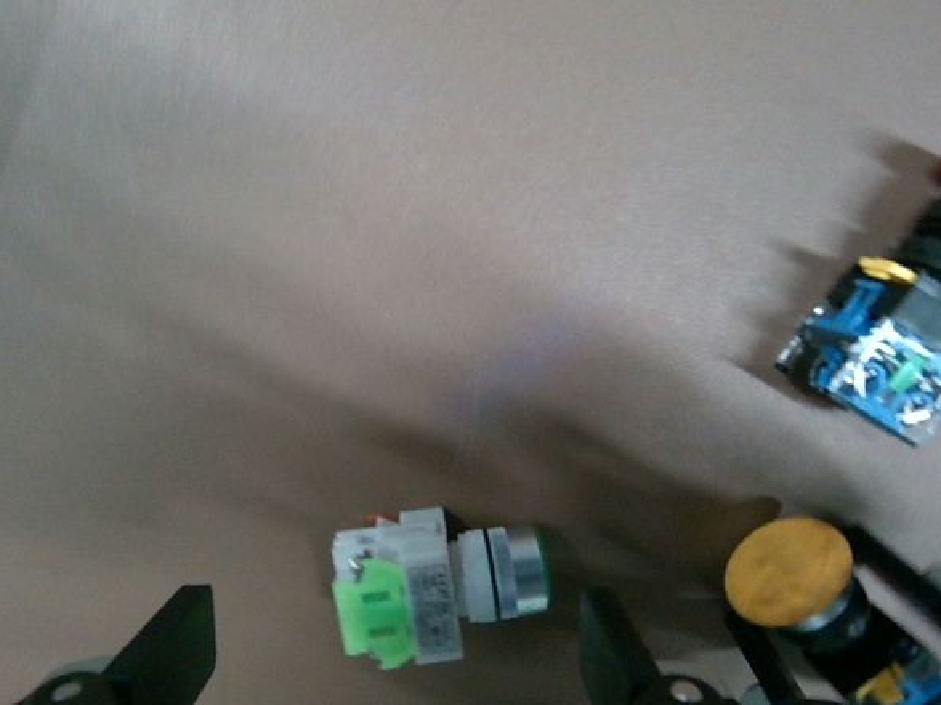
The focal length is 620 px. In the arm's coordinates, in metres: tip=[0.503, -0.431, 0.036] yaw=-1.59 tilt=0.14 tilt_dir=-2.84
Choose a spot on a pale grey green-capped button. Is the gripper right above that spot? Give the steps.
Pale grey green-capped button: at (435, 590)
Where the gripper would land: (401, 599)
Offset right in the image ≈ 0.010 m
Offset up in the image ≈ 0.002 m
Image right, in the arm's axes = (cos(yaw), sin(yaw)) = (cos(-1.59), sin(-1.59)) = (-0.019, -1.000)
Image up, in the arm's axes = (-sin(yaw), cos(yaw)) = (1.000, -0.019)
Move = offset right · image right + offset up · image up = 0.010 · (-0.019, -1.000) + 0.002 · (1.000, -0.019) = (0.002, -0.010) m
Target = tip + move = (0.503, -0.431) + (0.002, -0.010) = (0.505, -0.441) m
Distance to move = √(0.002² + (-0.010)²) = 0.010 m
Lined up (within 0.02 m)? 0.010 < 0.02, so yes
